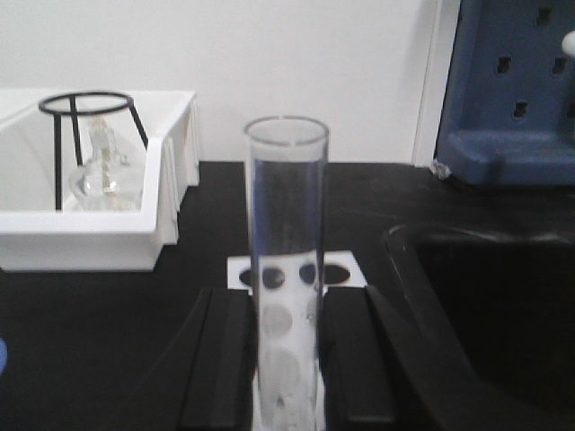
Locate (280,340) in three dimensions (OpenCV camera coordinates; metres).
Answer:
(-0.002, 0.034, 0.109)

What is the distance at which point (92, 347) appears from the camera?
31.2 cm

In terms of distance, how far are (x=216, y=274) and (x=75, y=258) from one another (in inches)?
4.66

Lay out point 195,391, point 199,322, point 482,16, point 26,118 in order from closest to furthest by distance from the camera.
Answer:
point 195,391 → point 199,322 → point 26,118 → point 482,16

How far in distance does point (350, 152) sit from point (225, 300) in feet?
1.789

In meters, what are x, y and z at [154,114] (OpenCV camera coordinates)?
(-0.160, -0.104, 0.531)

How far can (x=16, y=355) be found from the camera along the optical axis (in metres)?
0.304

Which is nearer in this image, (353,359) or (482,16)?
(353,359)

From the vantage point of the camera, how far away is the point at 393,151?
632mm

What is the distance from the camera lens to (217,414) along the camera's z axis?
71mm

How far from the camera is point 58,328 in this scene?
1.077 feet

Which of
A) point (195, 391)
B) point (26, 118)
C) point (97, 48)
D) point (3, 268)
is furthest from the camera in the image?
point (97, 48)

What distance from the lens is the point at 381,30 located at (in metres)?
0.561

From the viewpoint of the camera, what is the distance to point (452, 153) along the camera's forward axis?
0.562 metres

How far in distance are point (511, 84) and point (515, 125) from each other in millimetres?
54

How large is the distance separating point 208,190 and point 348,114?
8.51 inches

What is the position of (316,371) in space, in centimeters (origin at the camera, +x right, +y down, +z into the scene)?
(0.7, 4.2, 11.3)

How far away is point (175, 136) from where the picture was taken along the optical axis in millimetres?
431

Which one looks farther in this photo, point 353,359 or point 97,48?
point 97,48

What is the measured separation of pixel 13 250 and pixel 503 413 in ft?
1.330

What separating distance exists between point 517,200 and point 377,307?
0.493 meters

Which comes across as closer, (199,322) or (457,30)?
(199,322)

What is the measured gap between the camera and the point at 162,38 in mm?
563
